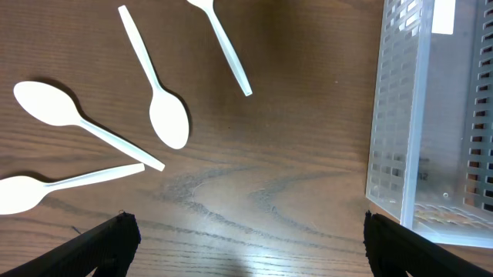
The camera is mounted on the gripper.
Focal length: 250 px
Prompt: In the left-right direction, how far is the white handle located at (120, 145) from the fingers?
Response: Left: 141 millimetres.

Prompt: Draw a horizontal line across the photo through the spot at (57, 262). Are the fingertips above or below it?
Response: Above.

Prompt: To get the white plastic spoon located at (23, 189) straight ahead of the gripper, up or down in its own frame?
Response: Down.

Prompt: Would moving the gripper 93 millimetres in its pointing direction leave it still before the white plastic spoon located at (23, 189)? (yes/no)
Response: Yes.

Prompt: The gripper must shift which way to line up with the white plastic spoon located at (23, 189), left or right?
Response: Left.

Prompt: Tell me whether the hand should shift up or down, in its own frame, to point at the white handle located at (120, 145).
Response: Down.

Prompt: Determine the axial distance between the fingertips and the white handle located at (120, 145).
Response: ~171 millimetres.

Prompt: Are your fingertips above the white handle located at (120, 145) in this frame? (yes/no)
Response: No.

